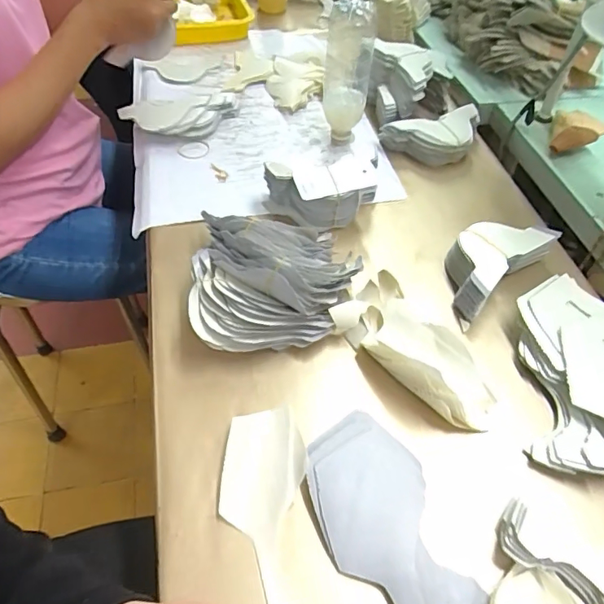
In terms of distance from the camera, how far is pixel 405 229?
66.1 cm

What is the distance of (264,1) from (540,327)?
2.913ft

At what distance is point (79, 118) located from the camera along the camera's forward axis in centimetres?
76.8

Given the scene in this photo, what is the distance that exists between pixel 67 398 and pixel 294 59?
95.8cm

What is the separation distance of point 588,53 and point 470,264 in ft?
1.59

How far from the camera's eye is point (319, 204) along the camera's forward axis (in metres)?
0.61

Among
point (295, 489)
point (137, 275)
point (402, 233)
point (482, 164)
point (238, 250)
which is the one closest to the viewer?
point (295, 489)

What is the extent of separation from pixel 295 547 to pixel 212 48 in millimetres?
856

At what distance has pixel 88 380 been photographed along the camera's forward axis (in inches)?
50.14

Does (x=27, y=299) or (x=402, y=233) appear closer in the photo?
(x=402, y=233)

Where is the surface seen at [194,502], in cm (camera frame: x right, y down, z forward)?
(-9.3, 17.5, 43.4)

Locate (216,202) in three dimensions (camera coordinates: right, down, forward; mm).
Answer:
(-115, -135, 676)

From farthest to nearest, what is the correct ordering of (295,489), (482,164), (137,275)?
(137,275) → (482,164) → (295,489)

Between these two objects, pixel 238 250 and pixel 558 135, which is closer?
pixel 238 250

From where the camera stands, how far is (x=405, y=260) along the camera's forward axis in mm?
632

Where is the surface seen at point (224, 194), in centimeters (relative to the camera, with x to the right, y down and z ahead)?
(-10.7, -14.8, 68.9)

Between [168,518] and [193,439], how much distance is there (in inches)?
2.86

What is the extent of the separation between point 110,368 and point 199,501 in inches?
36.96

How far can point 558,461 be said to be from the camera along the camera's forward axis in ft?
1.45

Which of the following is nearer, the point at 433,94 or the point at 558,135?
the point at 558,135

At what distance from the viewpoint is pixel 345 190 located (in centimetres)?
60.8

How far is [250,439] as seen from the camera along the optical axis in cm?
46.1

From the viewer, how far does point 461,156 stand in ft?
2.40
